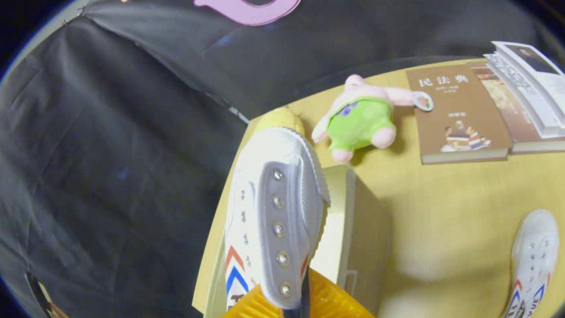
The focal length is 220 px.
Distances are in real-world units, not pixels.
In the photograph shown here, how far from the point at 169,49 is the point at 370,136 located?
33.64 inches

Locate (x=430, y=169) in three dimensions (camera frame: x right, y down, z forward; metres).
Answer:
(0.253, 0.012, 0.309)

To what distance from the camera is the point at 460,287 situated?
17.0 cm

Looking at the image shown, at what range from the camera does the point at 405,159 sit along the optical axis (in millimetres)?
354

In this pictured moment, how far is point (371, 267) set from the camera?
21.1cm

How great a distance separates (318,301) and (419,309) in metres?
0.26

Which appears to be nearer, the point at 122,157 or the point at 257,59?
the point at 122,157

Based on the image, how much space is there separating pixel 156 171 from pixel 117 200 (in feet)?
0.61

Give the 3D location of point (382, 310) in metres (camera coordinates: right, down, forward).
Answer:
(0.152, 0.261, 0.225)

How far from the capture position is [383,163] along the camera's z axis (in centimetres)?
38.1

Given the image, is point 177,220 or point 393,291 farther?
point 177,220

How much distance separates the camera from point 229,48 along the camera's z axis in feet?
2.25

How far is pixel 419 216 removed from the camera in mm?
282

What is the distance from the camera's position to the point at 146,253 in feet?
1.85

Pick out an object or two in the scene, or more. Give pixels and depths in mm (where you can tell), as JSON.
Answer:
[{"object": "cream storage box", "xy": [361, 233], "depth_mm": 198}, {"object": "yellow table", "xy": [450, 220], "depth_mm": 243}, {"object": "white canvas shoe", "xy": [273, 220]}, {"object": "green outfit", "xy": [363, 119], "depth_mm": 349}, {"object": "brown book", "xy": [457, 115], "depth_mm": 287}]

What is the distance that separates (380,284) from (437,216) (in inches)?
5.91

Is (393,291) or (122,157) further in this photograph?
(122,157)

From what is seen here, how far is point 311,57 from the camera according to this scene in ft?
2.19
